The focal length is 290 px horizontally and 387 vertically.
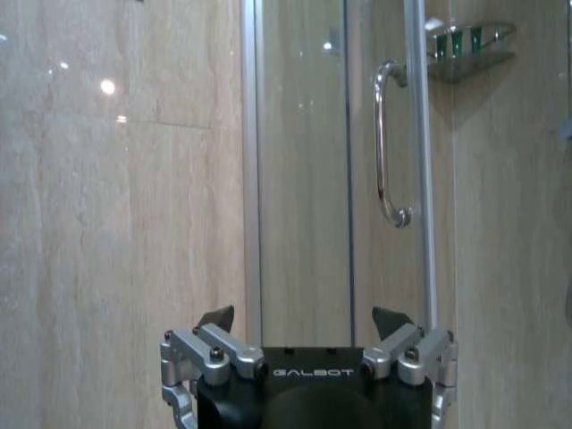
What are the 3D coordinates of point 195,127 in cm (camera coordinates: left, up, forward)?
(22.9, 16.7, 70.4)

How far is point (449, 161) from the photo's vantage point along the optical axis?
1.153 m

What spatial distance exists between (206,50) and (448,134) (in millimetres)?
943

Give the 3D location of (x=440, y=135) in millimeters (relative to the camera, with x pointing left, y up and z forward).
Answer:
(-585, 244, 1132)

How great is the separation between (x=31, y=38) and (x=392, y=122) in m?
0.689

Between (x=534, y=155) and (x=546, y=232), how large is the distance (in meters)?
0.186

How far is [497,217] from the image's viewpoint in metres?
1.026

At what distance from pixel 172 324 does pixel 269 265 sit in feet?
0.816

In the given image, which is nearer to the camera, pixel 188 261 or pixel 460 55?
pixel 188 261

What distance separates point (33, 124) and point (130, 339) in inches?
14.84

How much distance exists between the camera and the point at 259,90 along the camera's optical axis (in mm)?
734

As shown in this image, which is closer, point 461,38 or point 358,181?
point 358,181

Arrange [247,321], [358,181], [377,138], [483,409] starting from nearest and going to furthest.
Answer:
1. [377,138]
2. [358,181]
3. [247,321]
4. [483,409]

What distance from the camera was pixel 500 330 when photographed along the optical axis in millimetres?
1022

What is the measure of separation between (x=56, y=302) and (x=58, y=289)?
0.066 feet

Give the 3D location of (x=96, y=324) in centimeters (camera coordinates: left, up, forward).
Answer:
(40.9, -16.8, 61.1)

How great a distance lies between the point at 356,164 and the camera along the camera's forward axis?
1.330 feet

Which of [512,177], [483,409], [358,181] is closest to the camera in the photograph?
[358,181]

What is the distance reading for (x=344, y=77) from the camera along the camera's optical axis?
0.406 meters

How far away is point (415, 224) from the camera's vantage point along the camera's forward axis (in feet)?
1.169

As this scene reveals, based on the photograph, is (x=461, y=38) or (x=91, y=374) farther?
(x=461, y=38)

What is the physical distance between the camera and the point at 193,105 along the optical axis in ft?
2.304

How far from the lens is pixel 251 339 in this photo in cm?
72.6
